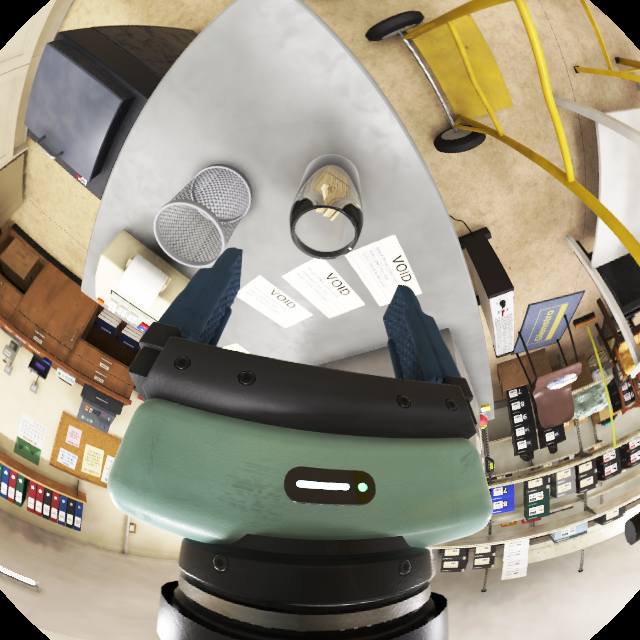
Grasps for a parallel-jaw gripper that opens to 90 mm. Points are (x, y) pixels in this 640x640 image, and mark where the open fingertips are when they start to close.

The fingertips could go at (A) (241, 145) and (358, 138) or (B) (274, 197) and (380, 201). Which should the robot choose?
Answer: B

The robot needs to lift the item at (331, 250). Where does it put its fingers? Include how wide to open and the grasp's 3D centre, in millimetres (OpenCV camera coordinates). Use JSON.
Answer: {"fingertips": [[280, 209], [374, 220]], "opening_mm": 80, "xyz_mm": [6, -88, 196]}

